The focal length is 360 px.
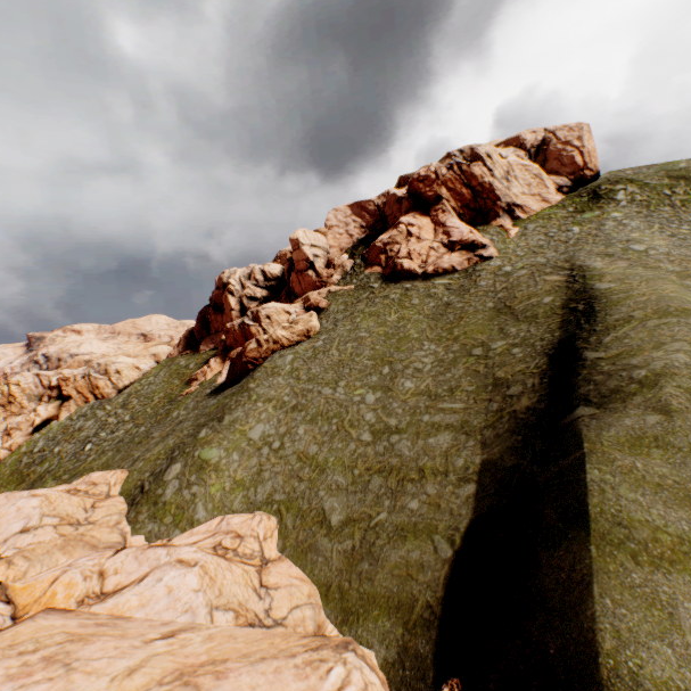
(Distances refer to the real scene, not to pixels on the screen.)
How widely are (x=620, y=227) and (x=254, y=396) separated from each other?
39.0m

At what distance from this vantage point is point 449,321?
32448 millimetres

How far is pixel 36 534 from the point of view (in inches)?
821

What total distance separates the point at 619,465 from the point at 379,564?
33.5 ft

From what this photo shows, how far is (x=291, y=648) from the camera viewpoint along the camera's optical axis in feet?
32.4

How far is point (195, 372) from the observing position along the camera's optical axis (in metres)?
49.1

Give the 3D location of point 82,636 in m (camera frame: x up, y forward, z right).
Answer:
(-7.80, 9.78, -7.05)

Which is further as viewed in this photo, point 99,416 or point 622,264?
point 99,416

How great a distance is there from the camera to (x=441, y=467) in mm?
19320

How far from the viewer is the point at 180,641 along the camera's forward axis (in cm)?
1017

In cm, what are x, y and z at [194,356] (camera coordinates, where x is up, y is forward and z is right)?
(-173, 5644, -2365)

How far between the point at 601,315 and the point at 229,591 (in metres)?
23.5

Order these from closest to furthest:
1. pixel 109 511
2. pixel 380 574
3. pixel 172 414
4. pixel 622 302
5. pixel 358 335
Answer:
pixel 380 574, pixel 622 302, pixel 109 511, pixel 358 335, pixel 172 414

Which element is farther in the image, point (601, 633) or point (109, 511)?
point (109, 511)

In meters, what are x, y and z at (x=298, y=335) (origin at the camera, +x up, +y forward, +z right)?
(1.09, 37.38, -4.82)

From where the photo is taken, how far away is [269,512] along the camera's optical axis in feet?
71.3

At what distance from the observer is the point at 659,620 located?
8.29 meters

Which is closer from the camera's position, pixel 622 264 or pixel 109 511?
pixel 109 511

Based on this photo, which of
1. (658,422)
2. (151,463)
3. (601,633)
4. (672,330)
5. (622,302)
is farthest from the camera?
(151,463)

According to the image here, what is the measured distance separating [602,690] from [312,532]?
13937mm

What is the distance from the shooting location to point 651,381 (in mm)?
13985

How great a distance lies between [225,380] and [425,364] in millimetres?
24024

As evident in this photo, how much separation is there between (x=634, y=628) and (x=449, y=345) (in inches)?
869
